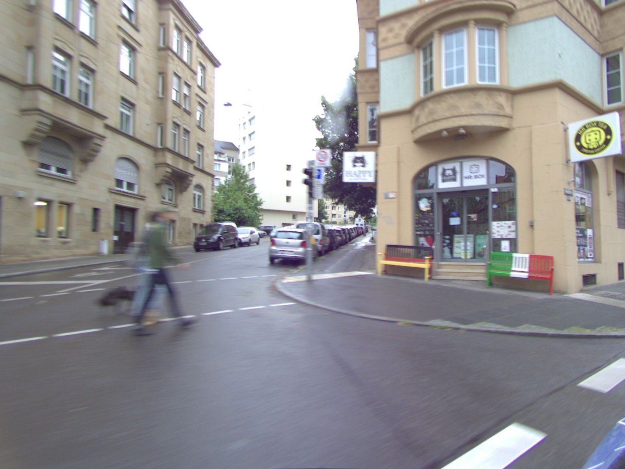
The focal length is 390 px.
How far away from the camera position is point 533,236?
34.0 ft

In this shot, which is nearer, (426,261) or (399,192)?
(426,261)

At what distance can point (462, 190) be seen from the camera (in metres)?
11.9

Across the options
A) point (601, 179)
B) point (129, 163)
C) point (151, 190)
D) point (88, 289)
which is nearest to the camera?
point (88, 289)

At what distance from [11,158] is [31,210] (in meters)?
5.54

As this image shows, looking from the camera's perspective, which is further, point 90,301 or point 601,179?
point 601,179

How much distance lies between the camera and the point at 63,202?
1900cm

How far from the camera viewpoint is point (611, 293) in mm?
9781

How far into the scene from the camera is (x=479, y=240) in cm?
1223

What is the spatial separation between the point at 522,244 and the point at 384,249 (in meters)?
3.92

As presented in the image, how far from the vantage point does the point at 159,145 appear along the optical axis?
2639cm

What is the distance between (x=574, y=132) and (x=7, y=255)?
20401mm

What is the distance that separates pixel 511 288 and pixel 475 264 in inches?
56.5

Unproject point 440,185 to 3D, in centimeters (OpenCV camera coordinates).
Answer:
(396, -146, 1192)

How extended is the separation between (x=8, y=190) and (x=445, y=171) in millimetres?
16941

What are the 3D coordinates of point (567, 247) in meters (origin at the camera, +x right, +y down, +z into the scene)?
(6.53, 0.33, 9.83)

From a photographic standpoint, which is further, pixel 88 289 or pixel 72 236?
pixel 72 236

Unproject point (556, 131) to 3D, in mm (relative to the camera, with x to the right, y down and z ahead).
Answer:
(6411, -2591, 10043)

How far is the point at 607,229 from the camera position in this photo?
12.0 meters

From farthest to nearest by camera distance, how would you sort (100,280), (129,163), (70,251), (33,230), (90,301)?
(129,163) → (70,251) → (33,230) → (100,280) → (90,301)

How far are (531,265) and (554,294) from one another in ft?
3.94

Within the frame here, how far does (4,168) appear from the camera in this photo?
15.8 metres

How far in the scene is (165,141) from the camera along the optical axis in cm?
2620
